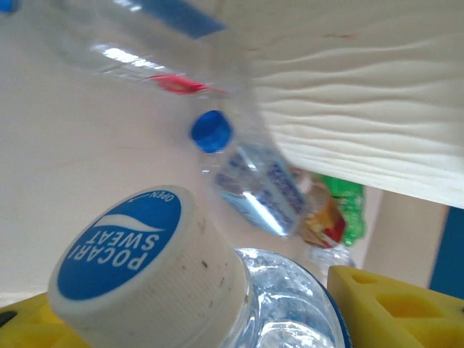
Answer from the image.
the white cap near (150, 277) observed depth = 5.5 cm
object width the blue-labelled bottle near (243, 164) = 6.6 cm
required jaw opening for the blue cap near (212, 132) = 3.0 cm
